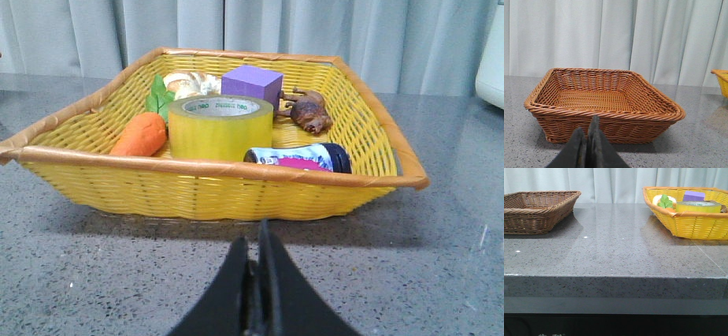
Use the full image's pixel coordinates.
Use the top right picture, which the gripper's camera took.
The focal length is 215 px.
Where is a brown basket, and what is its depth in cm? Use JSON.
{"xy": [604, 114], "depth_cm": 29.8}
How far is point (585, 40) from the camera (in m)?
0.75
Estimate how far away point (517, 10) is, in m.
0.71
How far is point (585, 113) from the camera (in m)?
0.30
